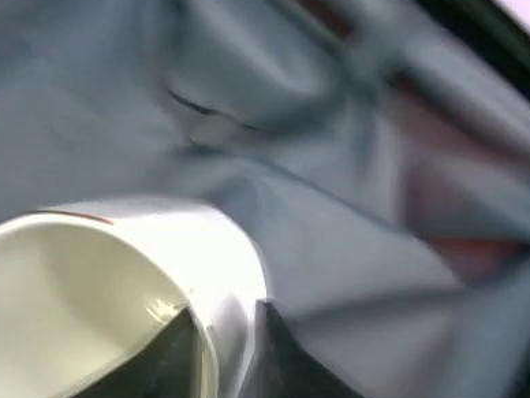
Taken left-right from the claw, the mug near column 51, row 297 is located 5.2 cm to the left.
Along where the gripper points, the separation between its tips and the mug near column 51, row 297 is 0.9 cm.
